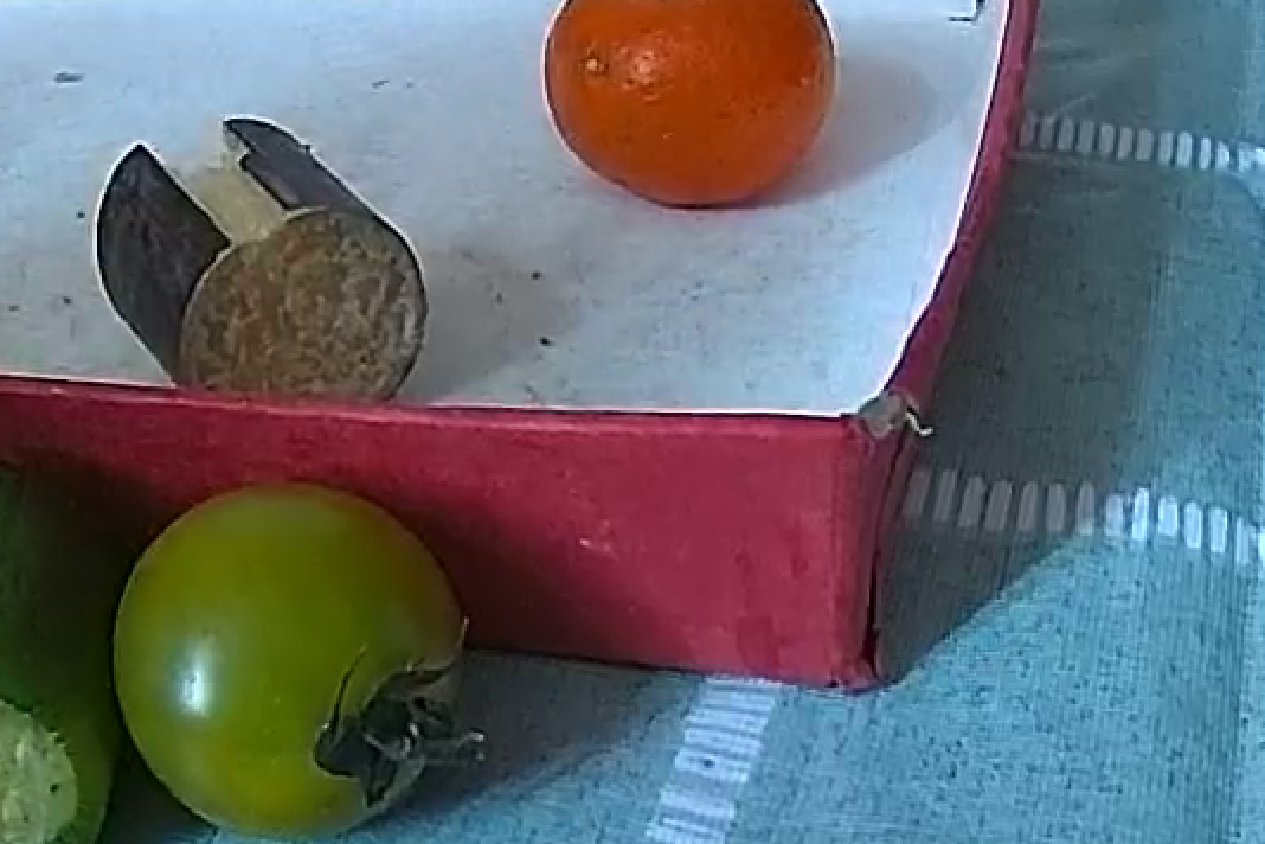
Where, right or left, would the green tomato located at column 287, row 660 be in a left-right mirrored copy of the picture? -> Right
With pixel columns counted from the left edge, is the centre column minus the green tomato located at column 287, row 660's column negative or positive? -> Positive
